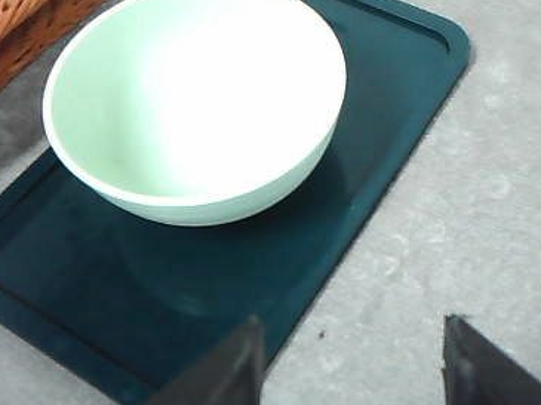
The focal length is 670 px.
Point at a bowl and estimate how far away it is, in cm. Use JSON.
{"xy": [191, 106], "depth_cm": 34.9}
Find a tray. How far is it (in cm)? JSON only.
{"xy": [122, 295], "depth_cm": 30.8}
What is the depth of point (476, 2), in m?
0.416
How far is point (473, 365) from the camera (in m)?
0.103
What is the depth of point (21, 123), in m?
0.369
